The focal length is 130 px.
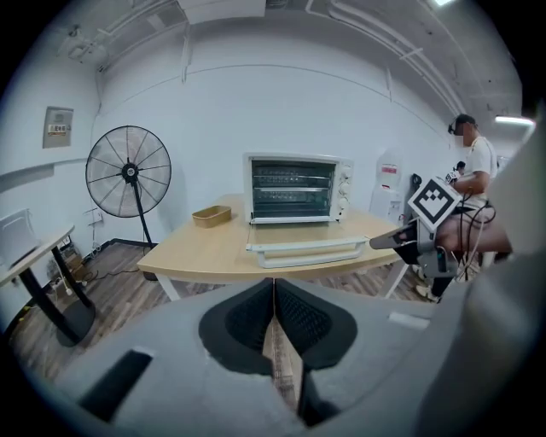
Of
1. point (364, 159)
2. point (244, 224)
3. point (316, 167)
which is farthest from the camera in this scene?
point (364, 159)

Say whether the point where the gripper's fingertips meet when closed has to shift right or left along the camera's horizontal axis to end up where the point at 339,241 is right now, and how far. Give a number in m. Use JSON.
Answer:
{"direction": "right", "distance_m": 0.157}

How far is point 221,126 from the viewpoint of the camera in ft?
3.488

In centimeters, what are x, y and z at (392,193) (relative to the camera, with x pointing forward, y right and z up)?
(114.6, 135.4, 26.0)

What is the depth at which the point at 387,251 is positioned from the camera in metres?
0.325

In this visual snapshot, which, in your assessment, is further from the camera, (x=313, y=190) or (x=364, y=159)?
(x=364, y=159)

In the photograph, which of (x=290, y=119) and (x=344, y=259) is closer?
(x=344, y=259)

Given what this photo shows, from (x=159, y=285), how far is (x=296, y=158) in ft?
5.168

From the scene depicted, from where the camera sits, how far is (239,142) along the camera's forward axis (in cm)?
113.2

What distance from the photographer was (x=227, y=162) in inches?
46.67

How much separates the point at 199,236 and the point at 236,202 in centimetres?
48.1

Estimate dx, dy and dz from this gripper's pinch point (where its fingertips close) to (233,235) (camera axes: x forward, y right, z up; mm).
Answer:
(322, -145, -12)

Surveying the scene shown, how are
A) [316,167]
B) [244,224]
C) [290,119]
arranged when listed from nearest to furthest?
[316,167] → [244,224] → [290,119]

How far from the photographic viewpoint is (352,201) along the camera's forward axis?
4.742ft

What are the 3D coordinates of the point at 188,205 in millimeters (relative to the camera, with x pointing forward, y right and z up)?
(1290, -936, 122)

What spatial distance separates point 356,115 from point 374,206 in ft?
3.750

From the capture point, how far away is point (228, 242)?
38.5 cm

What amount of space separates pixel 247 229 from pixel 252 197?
0.119m

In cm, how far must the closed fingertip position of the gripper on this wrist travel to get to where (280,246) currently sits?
17.3

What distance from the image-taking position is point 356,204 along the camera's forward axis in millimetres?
1468

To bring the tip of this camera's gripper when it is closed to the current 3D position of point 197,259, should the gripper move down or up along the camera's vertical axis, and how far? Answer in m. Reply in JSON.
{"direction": "down", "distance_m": 0.061}

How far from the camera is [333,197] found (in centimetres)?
48.4

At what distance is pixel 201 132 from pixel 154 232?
1403 millimetres

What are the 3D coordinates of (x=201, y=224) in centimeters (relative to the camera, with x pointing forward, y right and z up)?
(46.9, -27.9, -3.1)

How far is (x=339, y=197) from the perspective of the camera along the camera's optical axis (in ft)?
1.570

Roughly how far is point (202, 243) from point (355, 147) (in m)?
1.683

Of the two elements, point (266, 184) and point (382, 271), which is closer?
point (266, 184)
